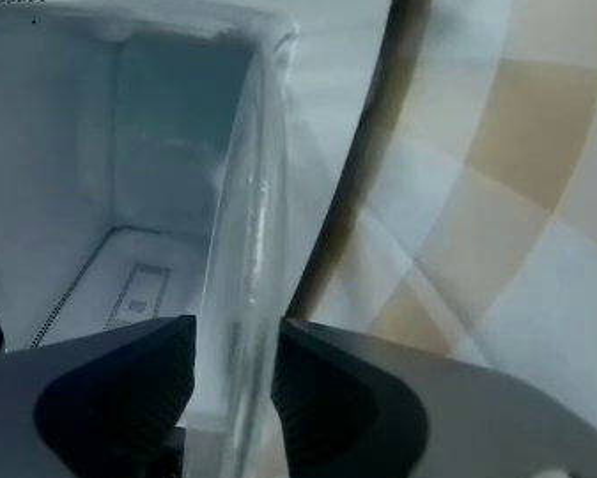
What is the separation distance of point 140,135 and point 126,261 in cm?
17.9

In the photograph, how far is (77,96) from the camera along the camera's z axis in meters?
0.176

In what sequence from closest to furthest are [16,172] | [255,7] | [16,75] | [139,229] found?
[255,7] → [16,75] → [16,172] → [139,229]

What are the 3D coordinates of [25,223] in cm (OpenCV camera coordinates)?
(-23.0, -0.2, 15.7)

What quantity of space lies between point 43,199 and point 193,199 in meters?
0.200

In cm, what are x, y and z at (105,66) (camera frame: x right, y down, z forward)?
(-19.2, -17.3, 18.9)

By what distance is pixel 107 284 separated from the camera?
286 mm

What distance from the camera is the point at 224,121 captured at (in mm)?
294

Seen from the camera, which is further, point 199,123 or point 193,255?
point 193,255

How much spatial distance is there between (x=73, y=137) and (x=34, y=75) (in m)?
0.089

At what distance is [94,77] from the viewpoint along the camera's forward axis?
0.185 m

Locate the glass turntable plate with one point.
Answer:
(248,220)

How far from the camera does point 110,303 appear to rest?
0.901 ft

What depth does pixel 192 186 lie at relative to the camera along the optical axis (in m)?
0.341

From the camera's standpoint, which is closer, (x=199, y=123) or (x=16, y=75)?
(x=16, y=75)

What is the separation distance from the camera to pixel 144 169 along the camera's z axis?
0.991 feet

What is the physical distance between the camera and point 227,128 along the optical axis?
302mm

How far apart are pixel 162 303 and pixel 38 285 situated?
0.150 metres
